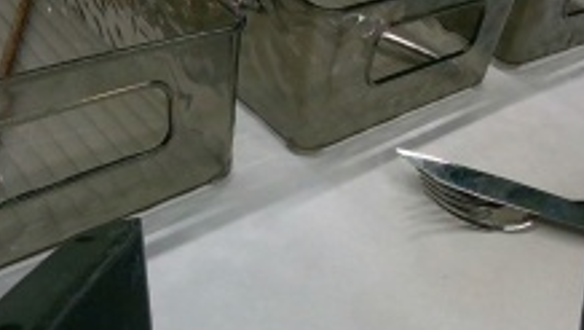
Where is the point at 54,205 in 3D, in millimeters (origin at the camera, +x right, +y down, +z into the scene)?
(-85, 15, 213)

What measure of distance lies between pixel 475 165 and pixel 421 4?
8.7 centimetres

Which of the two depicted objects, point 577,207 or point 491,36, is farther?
point 491,36

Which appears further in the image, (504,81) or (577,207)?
(504,81)

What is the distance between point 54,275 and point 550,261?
229mm

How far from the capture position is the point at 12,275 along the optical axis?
0.216m

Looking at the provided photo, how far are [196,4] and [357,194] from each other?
0.109 m

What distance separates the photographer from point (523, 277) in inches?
9.50

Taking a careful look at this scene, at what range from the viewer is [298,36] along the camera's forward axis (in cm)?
25.3

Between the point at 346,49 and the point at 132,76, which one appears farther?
the point at 346,49

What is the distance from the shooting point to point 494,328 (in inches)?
8.61

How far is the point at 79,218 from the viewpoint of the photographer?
22.5 centimetres

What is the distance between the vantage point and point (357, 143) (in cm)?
30.1

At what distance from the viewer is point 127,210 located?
0.239 meters

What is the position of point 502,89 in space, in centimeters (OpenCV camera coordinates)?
(13.1, -4.7, 36.1)

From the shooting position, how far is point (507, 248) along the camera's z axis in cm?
25.4

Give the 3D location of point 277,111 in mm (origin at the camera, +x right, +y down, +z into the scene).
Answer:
(-7, -26, 289)

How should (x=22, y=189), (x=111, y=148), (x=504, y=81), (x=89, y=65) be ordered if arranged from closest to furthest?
1. (x=89, y=65)
2. (x=22, y=189)
3. (x=111, y=148)
4. (x=504, y=81)

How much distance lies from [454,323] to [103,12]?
0.798 feet

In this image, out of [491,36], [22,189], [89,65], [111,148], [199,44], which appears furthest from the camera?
[491,36]

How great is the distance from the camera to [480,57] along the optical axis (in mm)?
340

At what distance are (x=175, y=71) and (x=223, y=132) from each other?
4.4 cm
